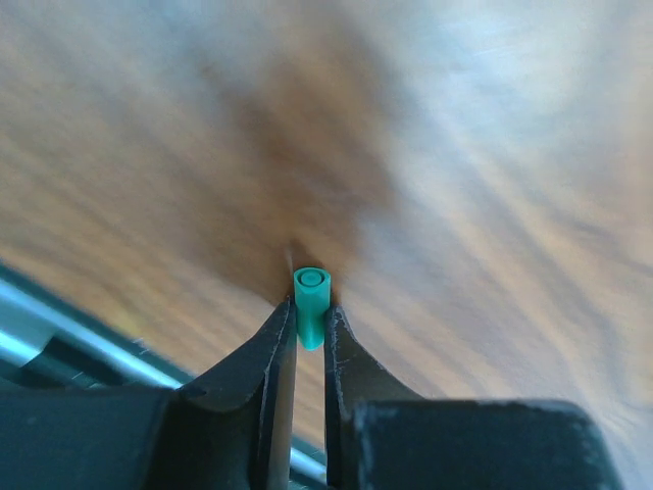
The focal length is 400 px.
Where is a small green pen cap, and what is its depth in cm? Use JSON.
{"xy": [311, 281], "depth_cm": 13.6}
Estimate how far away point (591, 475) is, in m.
0.029
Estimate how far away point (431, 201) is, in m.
0.125
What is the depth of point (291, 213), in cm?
12.7
